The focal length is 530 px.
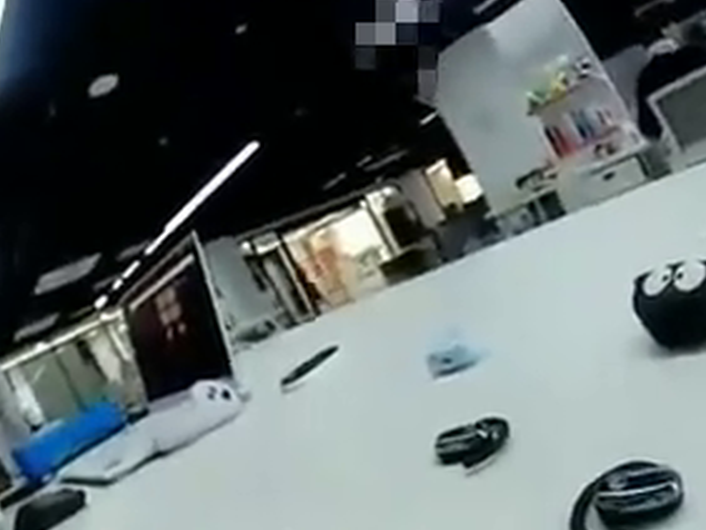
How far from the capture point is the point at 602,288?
441 mm

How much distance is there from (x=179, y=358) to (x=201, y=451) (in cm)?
32.9

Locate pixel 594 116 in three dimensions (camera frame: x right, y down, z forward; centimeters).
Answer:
(178.1, -110.6, 344.2)

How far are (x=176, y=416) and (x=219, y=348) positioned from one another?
14.6 centimetres

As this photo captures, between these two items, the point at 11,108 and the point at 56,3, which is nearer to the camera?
the point at 56,3

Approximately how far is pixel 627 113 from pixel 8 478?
398.5 cm

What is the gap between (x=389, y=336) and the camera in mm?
704

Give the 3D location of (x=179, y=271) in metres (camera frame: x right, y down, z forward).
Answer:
(-0.273, 0.007, 0.804)

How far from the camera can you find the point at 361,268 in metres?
5.567

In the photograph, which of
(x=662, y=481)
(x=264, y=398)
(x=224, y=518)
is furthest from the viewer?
(x=264, y=398)

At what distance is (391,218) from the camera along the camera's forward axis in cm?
571.3

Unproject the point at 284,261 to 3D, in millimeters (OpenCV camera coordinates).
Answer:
(-726, -39, 5576)

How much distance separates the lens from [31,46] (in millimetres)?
2291

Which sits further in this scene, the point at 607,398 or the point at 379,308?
the point at 379,308

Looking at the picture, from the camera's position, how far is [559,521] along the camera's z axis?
6.67 inches

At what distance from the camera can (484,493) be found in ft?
0.705

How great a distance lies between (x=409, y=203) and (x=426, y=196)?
21.7 cm

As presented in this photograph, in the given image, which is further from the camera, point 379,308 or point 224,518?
point 379,308

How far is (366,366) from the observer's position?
601mm

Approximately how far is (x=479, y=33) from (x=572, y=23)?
60.14 inches

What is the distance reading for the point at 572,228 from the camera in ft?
2.818

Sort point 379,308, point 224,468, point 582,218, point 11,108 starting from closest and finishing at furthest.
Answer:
1. point 224,468
2. point 582,218
3. point 379,308
4. point 11,108

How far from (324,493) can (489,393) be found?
0.415 feet
